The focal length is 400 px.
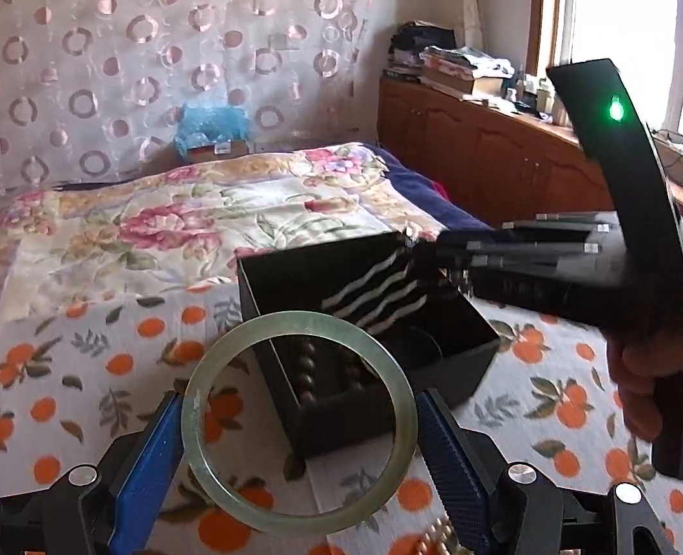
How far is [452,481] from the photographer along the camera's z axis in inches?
3.28

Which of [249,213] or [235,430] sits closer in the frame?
[235,430]

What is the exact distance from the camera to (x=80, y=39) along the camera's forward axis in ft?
4.252

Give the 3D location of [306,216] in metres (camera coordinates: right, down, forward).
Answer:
(-0.093, -0.165, 1.060)

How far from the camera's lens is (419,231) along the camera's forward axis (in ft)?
3.392

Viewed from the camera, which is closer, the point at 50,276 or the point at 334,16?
the point at 50,276

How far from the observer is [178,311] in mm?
294

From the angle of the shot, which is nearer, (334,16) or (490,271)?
(490,271)

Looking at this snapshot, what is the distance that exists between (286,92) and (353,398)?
2046 mm

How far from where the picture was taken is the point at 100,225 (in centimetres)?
98.0

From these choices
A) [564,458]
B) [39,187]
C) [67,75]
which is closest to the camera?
[564,458]

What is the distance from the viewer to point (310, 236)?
96.5 cm

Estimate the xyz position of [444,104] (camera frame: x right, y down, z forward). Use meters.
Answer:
(0.507, -0.831, 1.739)

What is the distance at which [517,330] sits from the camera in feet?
1.016

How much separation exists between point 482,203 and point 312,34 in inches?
47.67

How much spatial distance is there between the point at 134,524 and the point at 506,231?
223 mm

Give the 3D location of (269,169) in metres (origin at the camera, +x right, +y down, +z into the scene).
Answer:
(-0.240, -0.369, 1.305)

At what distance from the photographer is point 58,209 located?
1.006 m

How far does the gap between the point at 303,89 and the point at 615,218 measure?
2.037 metres

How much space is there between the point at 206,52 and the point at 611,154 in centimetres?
202.4

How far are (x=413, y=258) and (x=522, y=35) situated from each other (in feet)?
6.699

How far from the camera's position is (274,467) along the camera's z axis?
0.662 feet

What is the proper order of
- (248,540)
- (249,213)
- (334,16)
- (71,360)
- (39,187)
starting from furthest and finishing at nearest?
(334,16) → (39,187) → (249,213) → (71,360) → (248,540)
